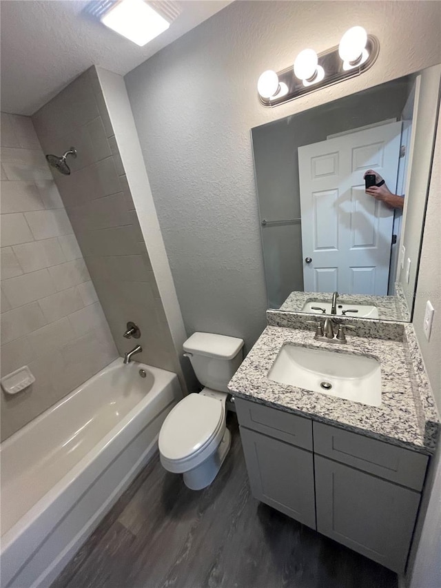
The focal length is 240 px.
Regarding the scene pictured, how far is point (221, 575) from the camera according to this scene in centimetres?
107

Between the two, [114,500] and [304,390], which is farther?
[114,500]

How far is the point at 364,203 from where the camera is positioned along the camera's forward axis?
100 cm

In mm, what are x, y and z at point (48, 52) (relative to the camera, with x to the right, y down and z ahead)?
(-747, -1051, 1022)

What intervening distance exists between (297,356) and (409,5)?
1.27 meters

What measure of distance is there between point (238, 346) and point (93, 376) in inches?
50.8

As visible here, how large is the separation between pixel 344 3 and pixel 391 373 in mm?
1299

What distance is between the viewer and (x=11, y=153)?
4.72ft

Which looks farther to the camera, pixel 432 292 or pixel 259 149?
pixel 259 149

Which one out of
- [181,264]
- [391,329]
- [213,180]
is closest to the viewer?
[391,329]

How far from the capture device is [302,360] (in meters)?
1.14

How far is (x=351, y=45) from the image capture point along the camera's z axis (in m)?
0.79

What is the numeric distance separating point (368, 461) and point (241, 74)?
1568mm

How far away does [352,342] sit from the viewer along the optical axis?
110 centimetres

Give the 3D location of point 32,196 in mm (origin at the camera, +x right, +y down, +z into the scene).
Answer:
(-1236, -637, 1543)

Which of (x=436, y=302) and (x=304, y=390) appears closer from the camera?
(x=436, y=302)

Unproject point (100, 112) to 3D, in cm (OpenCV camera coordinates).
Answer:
(-64, -96, 125)

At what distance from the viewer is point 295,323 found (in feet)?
4.17

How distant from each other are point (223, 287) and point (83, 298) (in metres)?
1.17

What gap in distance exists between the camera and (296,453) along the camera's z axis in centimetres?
93

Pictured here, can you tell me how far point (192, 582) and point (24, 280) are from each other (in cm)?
186

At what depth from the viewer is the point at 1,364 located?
4.77ft

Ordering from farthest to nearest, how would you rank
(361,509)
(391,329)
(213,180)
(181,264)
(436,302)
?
(181,264) > (213,180) > (391,329) > (361,509) > (436,302)
